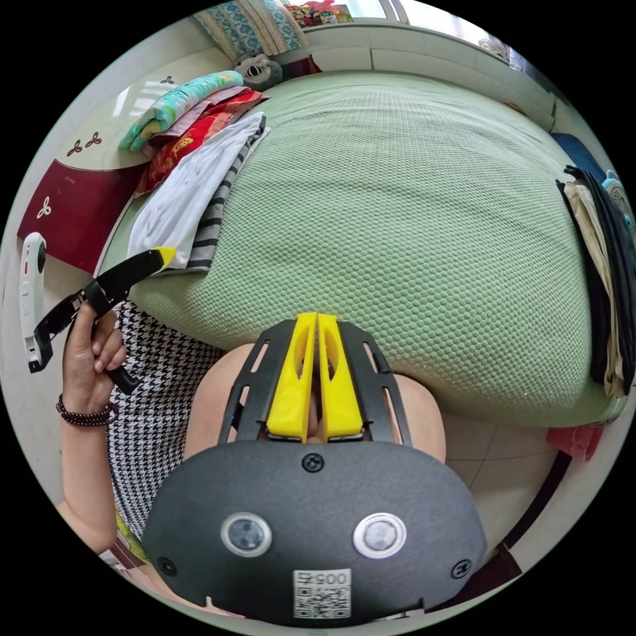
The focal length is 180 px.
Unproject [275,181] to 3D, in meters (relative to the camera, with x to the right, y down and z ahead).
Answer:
(-0.065, -0.198, 0.218)

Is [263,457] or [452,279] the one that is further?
[452,279]

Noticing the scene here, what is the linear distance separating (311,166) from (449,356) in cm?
29.0

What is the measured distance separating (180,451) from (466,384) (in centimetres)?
89.1

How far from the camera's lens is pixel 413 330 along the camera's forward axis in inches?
5.75

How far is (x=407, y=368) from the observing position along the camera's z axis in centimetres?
15.2

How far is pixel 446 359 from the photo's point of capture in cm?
13.8

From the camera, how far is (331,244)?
0.182 metres

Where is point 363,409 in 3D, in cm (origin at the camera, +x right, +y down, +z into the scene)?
(1.6, 3.3, 6.4)

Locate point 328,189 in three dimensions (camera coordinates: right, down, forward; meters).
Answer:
(0.010, -0.165, 0.200)

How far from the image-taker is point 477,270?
13.5cm

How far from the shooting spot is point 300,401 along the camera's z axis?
0.221 feet

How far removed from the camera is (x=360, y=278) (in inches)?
6.59

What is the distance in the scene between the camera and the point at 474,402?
0.459ft

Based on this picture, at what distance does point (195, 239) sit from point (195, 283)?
2.72 inches

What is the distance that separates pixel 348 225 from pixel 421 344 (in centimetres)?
13.9

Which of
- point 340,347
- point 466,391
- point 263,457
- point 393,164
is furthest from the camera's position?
point 393,164

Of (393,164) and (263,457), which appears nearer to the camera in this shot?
(263,457)

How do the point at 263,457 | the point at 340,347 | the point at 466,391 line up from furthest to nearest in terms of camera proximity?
the point at 466,391, the point at 340,347, the point at 263,457

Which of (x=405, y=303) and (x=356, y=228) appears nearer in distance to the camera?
(x=405, y=303)

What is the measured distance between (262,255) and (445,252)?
199 millimetres

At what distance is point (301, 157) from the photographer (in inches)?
8.55

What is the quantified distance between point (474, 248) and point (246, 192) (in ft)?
1.008
